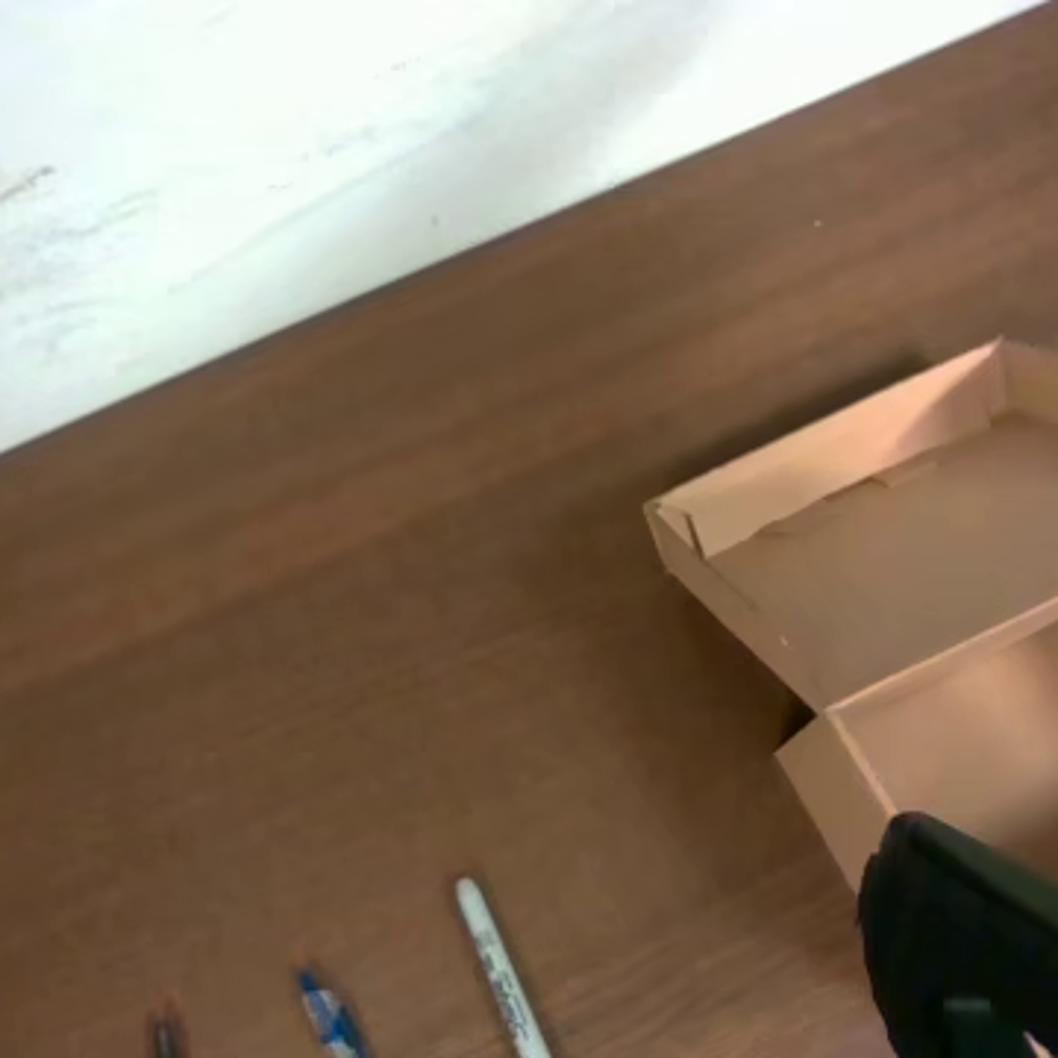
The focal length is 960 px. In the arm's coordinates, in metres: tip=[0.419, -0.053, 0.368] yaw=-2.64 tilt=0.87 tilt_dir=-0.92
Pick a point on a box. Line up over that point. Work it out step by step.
Box: at (1009, 562)
Where the gripper would land: (560, 919)
Gap right in the picture ≈ 0.188 m
Gap up in the picture ≈ 0.132 m
Picture right, in the arm's axes = (cos(yaw), sin(yaw)) = (cos(-2.64), sin(-2.64)) = (-0.877, -0.481)
Picture up, in the arm's axes = (-sin(yaw), cos(yaw)) = (0.481, -0.877)
Move = gap right × picture right + gap up × picture up = 0.188 × (-0.877, -0.481) + 0.132 × (0.481, -0.877) = (-0.101, -0.206) m
Target = tip + move = (0.419, -0.053) + (-0.101, -0.206) = (0.318, -0.259) m
Length of the move = √((-0.101)² + (-0.206)²) = 0.229 m
Lined up before moving (within 0.02 m)? 0.229 ≥ 0.02, so no
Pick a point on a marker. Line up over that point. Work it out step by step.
Marker: at (506, 988)
Where the gripper would land: (560, 919)
Gap right in the picture ≈ -0.025 m
Gap up in the picture ≈ -0.029 m
Picture right, in the arm's axes = (cos(yaw), sin(yaw)) = (cos(-2.64), sin(-2.64)) = (-0.877, -0.481)
Picture up, in the arm's axes = (-sin(yaw), cos(yaw)) = (0.481, -0.877)
Move = gap right × picture right + gap up × picture up = -0.025 × (-0.877, -0.481) + (-0.029) × (0.481, -0.877) = (0.008, 0.037) m
Target = tip + move = (0.419, -0.053) + (0.008, 0.037) = (0.427, -0.016) m
Length of the move = √(0.008² + 0.037²) = 0.038 m
Lined up before moving (within 0.02 m)? 0.038 ≥ 0.02, so no
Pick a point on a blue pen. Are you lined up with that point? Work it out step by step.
Blue pen: at (318, 1003)
Where the gripper would land: (560, 919)
Gap right in the picture ≈ -0.111 m
Gap up in the picture ≈ -0.037 m
Picture right, in the arm's axes = (cos(yaw), sin(yaw)) = (cos(-2.64), sin(-2.64)) = (-0.877, -0.481)
Picture up, in the arm's axes = (-sin(yaw), cos(yaw)) = (0.481, -0.877)
Move = gap right × picture right + gap up × picture up = -0.111 × (-0.877, -0.481) + (-0.037) × (0.481, -0.877) = (0.080, 0.086) m
Target = tip + move = (0.419, -0.053) + (0.080, 0.086) = (0.499, 0.033) m
Length of the move = √(0.080² + 0.086²) = 0.117 m
Lined up (within 0.02 m)? 0.117 ≥ 0.02, so no
